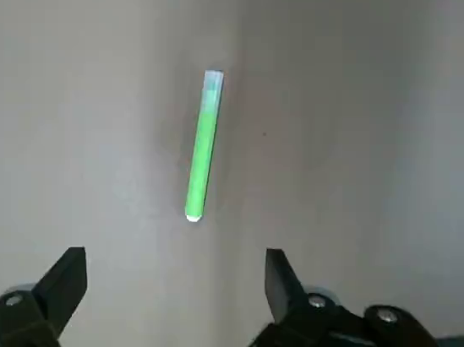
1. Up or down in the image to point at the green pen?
up
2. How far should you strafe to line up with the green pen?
right 1.3 cm
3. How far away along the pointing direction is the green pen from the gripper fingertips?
around 12.9 cm
